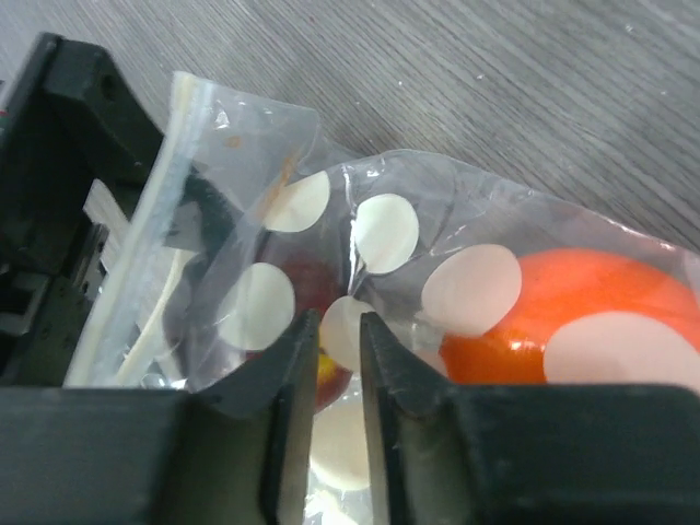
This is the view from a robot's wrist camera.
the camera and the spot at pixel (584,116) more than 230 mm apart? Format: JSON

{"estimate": false}

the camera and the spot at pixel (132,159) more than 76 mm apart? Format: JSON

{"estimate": true}

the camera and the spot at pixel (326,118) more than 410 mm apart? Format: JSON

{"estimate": false}

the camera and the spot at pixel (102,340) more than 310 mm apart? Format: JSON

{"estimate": false}

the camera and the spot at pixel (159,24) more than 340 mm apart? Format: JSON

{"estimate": false}

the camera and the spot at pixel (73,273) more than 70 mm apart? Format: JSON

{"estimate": true}

